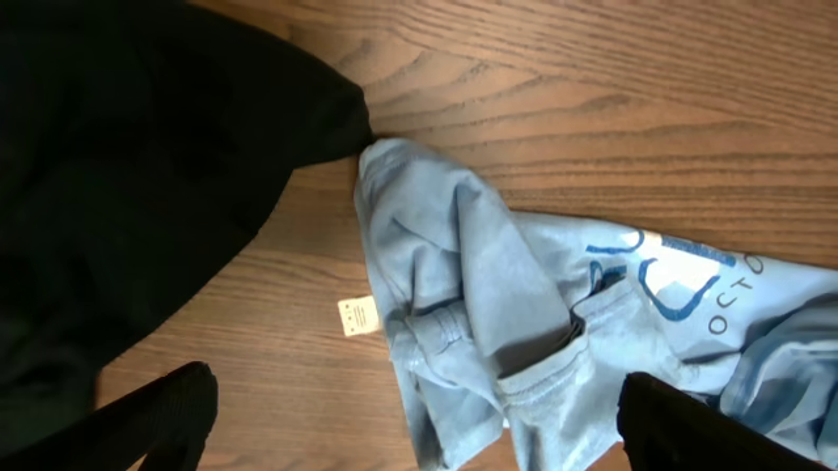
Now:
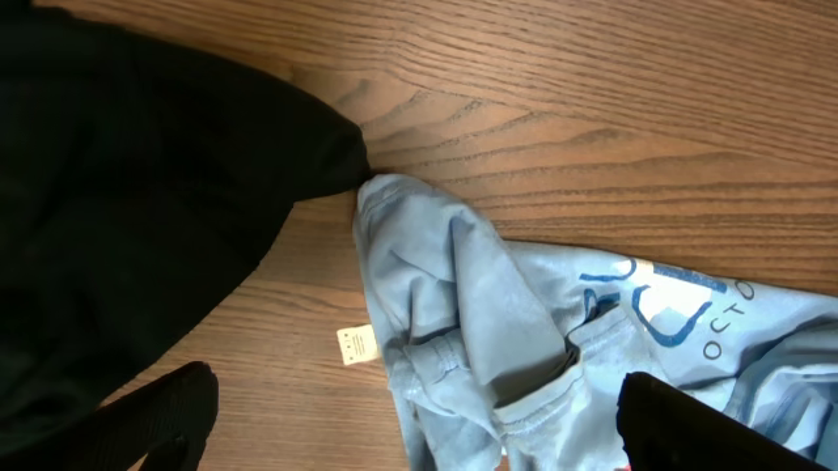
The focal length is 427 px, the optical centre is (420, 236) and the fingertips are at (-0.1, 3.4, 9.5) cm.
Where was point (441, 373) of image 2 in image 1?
[444, 344]
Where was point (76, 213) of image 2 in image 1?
[67, 177]
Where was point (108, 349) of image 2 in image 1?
[105, 318]
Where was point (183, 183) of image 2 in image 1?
[179, 147]
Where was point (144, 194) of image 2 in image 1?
[138, 158]
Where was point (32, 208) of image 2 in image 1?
[21, 170]
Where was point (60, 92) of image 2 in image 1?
[47, 45]
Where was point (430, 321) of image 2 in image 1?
[433, 292]
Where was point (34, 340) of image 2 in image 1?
[29, 307]
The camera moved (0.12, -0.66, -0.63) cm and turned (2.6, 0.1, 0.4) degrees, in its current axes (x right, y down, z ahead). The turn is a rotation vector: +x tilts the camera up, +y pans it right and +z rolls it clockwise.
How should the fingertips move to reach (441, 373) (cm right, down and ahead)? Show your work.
Match in image 1: (444, 344)
Lens distortion: small
Corrected for the turn = (444, 344) rotated by (-2.6, -0.1, -0.4) degrees = (444, 365)
Parallax in y = 365 - 373 = -8 px, too small to triangulate
Estimated depth ≈ 23.8 cm
Right of the camera = (x - centre x) × depth / focal length = (441 - 420) × 23.8 / 427 = 1.2 cm
Down from the camera = (y - centre y) × depth / focal length = (373 - 236) × 23.8 / 427 = 7.6 cm
Offset = (right, down, depth) - fingertips = (1.2, 7.6, 23.8) - (-0.1, 3.4, 9.5) = (1.3, 4.2, 14.3) cm
Is that point where the fingertips would close? no
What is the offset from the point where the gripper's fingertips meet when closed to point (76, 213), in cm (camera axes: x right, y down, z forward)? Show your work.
Match in image 1: (67, 177)
Lens distortion: small
Corrected for the turn = (67, 177) rotated by (-2.6, -0.1, -0.4) degrees = (67, 199)
Parallax in y = 199 - 213 = -14 px
Pixels from centre = 199 - 236 = -37 px
Depth = (focal length × move down - pixels from centre × move ahead) / parallax = (427 × (-0.66) - (-37) × (-0.63)) / (-14) = (-281.82 - 23.31) / (-14) = -305.13 / (-14) = 21.8 cm
Right of the camera ≈ -17.8 cm
Down from the camera ≈ -1.2 cm
Offset = (right, down, depth) - fingertips = (-17.8, -1.2, 21.8) - (-0.1, 3.4, 9.5) = (-17.7, -4.6, 12.3) cm
Is that point where the fingertips would close? no
